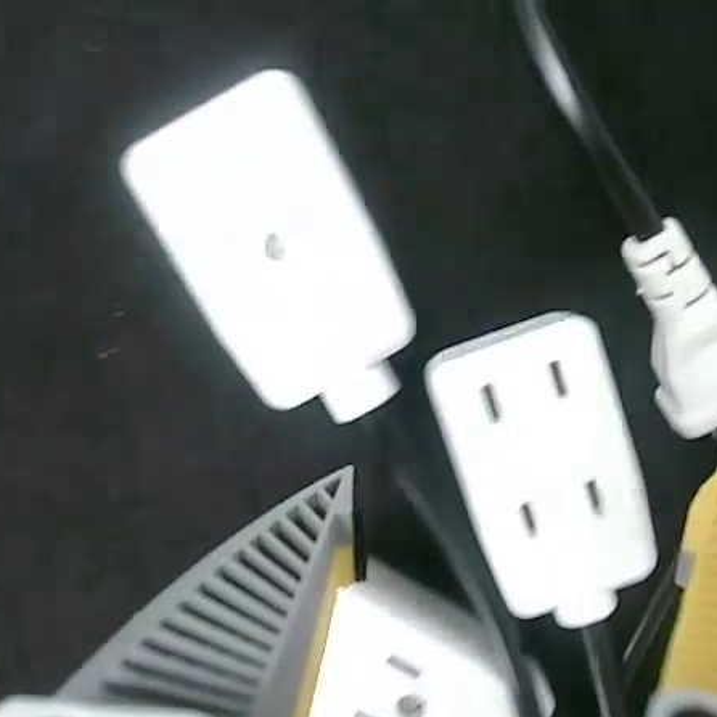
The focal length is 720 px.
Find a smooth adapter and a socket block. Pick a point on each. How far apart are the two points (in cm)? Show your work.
Smooth adapter: at (264, 241), depth ≈ 10.8 cm
Socket block: at (545, 467), depth ≈ 11.4 cm
Difference across the image ≈ 5.5 cm
Depth difference = 11.4 - 10.8 = 0.6 cm
Straight-line distance = √(difference across the image² + depth difference²) = √(5.5² + 0.6²) = 5.5 cm
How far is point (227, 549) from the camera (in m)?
0.10
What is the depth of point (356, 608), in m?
0.12
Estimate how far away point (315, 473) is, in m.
0.13
